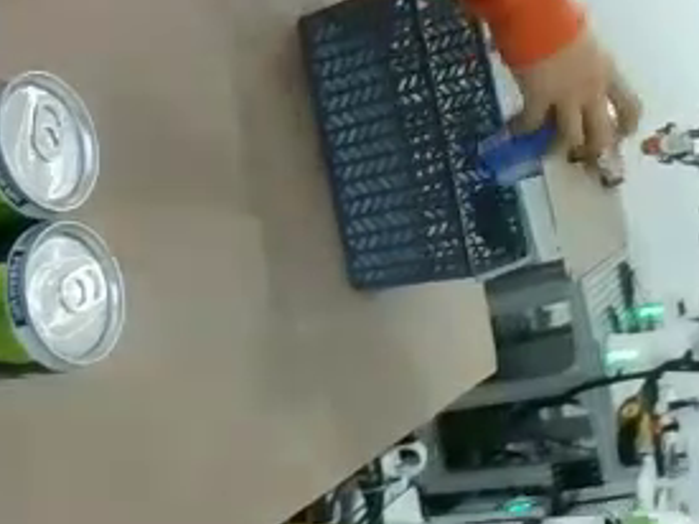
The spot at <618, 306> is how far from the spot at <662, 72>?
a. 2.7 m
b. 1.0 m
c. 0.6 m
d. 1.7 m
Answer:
d
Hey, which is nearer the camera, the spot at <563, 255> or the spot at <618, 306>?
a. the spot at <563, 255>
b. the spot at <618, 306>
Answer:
a
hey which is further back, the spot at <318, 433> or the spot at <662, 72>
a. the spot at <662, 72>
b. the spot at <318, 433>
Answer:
a
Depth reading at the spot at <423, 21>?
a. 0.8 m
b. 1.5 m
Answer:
a
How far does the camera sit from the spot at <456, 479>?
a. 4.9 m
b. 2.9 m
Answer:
b
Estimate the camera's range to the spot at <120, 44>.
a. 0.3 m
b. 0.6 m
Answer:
b
